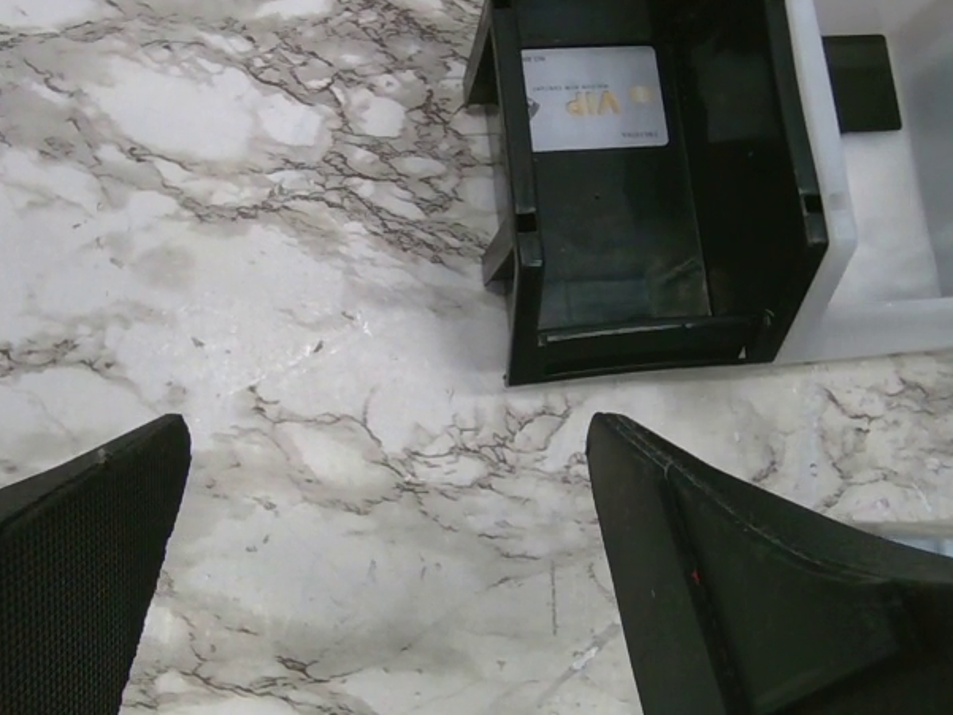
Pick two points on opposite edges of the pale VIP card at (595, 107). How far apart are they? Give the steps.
Actual size ≈ 5.2 cm
Edge pixels: (593, 48), (597, 148)
Size in pixels = √((597 − 593)² + (148 − 48)²) = 100 px
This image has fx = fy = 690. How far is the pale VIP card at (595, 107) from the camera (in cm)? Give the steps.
Depth = focal length × actual size ÷ size in pixels = 690 × 5.2 ÷ 100 = 35.9 cm
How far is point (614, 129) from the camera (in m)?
0.34
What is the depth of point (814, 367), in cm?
33.3
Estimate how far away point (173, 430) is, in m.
0.14
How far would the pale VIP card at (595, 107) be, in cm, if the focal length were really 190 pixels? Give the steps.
Depth = focal length × actual size ÷ size in pixels = 190 × 5.2 ÷ 100 = 9.9 cm
